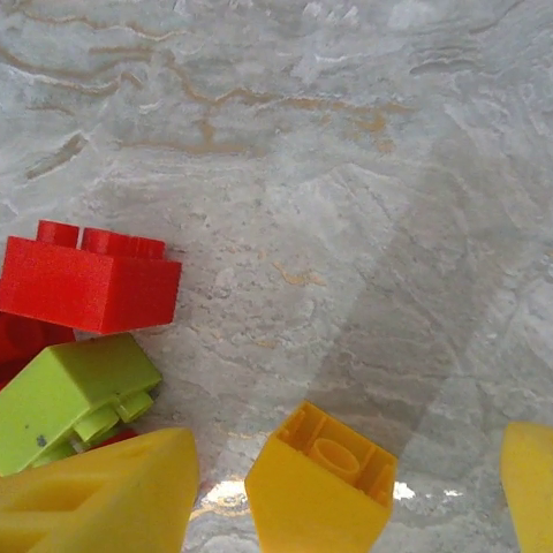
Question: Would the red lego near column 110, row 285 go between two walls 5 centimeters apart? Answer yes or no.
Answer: Yes

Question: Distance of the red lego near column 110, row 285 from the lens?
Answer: The depth is 10.7 centimeters.

